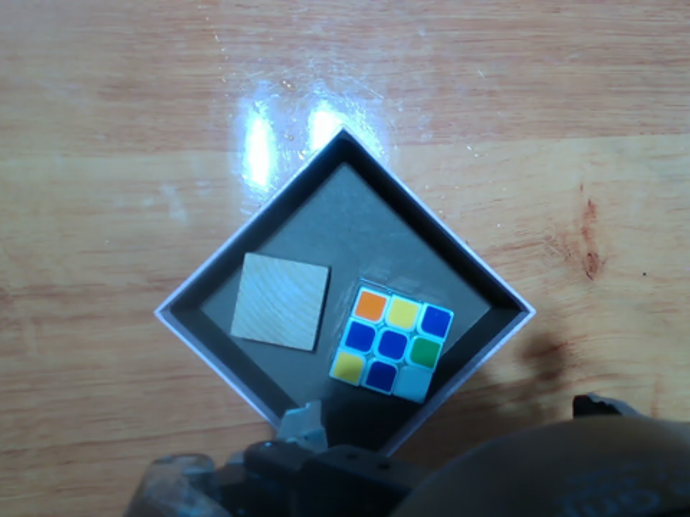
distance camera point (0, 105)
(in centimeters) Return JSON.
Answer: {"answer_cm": 42.1}
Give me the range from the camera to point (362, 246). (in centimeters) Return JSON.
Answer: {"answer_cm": 42.4}
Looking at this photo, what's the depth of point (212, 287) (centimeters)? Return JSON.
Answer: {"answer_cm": 41.2}
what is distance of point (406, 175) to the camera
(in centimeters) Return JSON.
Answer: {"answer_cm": 42.7}
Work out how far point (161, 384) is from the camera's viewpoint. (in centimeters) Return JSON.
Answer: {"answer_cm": 42.7}
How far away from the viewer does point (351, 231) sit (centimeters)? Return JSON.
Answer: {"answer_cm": 42.4}
